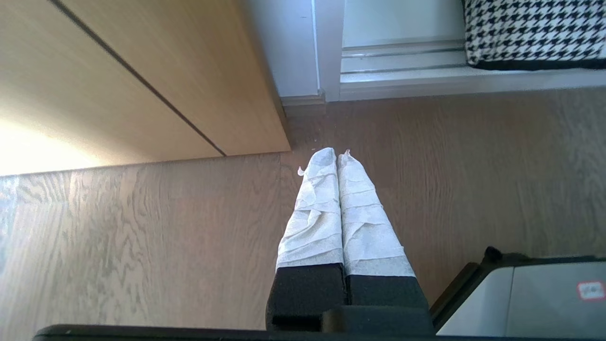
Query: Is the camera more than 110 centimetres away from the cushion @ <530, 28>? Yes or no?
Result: No.
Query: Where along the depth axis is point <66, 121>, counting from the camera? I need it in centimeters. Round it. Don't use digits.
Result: Forty-nine centimetres.
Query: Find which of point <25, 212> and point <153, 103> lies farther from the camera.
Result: Point <25, 212>.
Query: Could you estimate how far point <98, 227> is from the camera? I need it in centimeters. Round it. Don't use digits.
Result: Seventy-two centimetres.
